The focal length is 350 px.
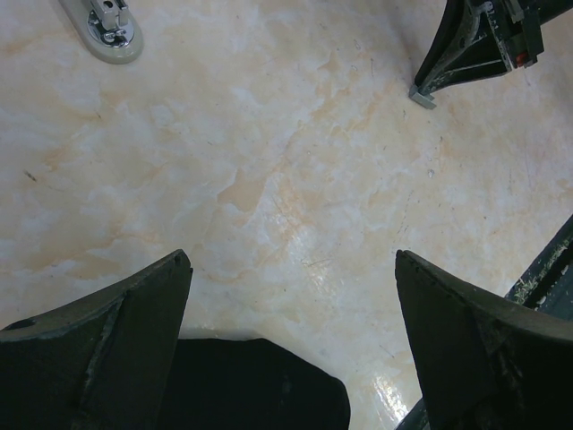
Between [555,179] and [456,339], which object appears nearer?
[456,339]

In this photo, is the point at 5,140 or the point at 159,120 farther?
the point at 159,120

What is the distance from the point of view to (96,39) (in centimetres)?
22.8

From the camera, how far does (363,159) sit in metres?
0.321

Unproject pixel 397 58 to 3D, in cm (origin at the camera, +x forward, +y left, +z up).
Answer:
(35.6, -10.9, 16.1)

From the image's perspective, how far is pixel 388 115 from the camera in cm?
34.0

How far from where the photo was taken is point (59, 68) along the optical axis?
0.224 m

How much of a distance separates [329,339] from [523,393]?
0.229m

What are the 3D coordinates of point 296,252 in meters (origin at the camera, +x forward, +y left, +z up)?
(0.281, -0.005, -0.029)

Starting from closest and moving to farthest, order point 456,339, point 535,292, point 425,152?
point 456,339, point 425,152, point 535,292

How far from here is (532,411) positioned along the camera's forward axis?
6.6 cm

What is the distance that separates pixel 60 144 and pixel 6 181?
1.43 inches

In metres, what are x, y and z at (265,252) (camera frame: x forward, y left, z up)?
(0.270, 0.020, -0.028)

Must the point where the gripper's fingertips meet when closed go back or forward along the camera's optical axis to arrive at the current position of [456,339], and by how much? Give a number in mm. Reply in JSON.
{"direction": "back", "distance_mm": 57}

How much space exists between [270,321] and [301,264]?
50 millimetres

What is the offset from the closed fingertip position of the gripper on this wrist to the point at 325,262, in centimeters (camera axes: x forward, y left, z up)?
(14.2, -2.8, -2.0)

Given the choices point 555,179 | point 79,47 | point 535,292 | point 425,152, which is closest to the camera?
point 79,47

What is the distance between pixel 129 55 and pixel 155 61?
1.8 cm

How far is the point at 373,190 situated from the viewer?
0.322 metres

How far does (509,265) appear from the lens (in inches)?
15.48

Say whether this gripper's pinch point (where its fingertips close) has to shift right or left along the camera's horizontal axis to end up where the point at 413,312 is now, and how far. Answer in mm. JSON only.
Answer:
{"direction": "right", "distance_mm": 43}

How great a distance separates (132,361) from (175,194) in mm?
163

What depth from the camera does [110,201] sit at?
22.8 centimetres

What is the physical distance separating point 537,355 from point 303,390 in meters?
0.222

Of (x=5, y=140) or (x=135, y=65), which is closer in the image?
(x=5, y=140)

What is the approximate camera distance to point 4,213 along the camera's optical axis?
202 millimetres

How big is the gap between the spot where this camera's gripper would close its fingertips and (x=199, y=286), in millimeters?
120
